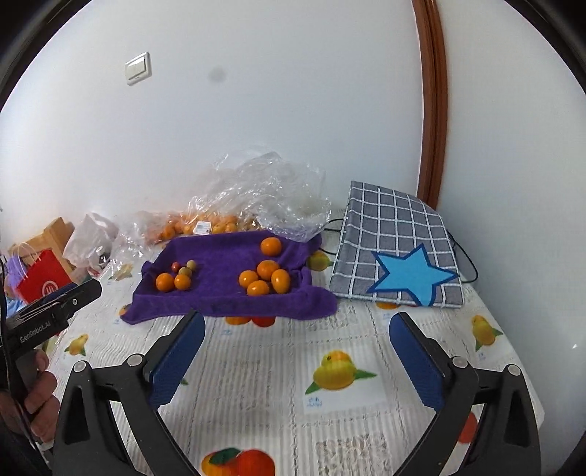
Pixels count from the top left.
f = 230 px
Query: Which one is deeper in the image, point (229, 354) or point (356, 99)? Return JSON.
Result: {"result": "point (356, 99)"}
Query: For this image, determine the depth of point (139, 345). (Unit: inches) Return JSON.
Result: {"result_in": 11.3}
Query: closer one? point (359, 140) / point (280, 271)
Return JSON.
Result: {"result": "point (280, 271)"}
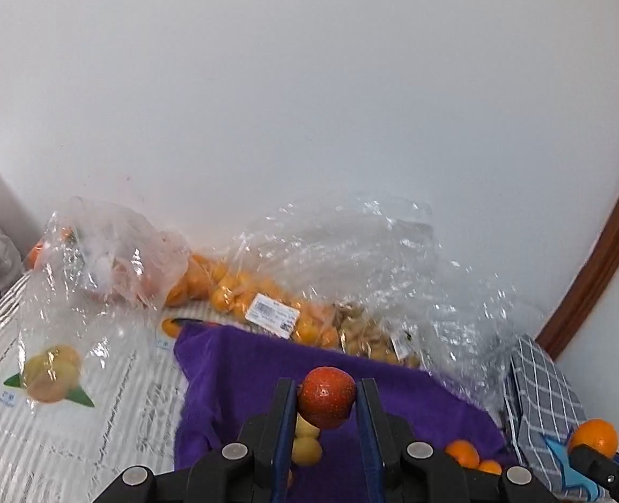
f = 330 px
Query: Which one is deeper in the image, point (176, 90) or point (49, 322)? Return JSON.
Result: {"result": "point (176, 90)"}
Query: For this image, determine the depth of point (446, 98). (Unit: inches) Return JSON.
Result: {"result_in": 16.1}
Query: closer one? point (501, 47) / point (543, 354)
Return JSON.
Result: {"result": "point (501, 47)"}
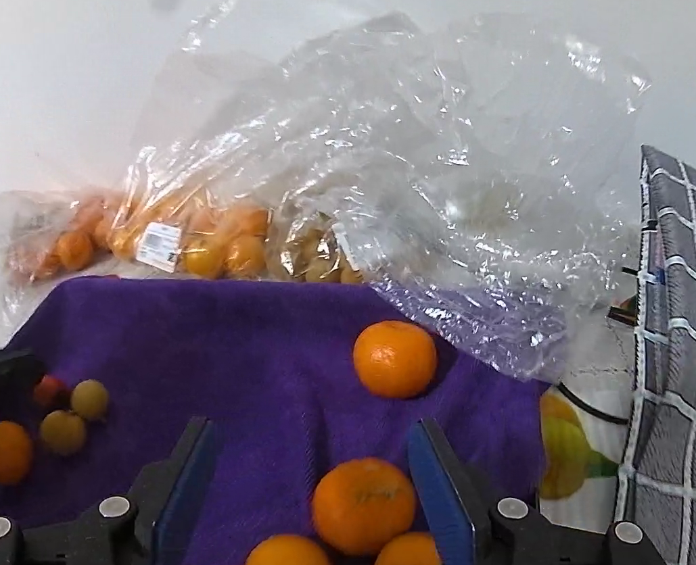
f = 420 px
Query: Which one is deeper in the image, point (171, 380) or point (180, 140)? Return JSON.
Result: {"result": "point (180, 140)"}
Query: For this image, determine the depth of point (536, 534). (Unit: inches) Return JSON.
Result: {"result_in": 2.5}
Query: closer one? point (406, 81) / point (157, 542)
Return JSON.
Result: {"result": "point (157, 542)"}
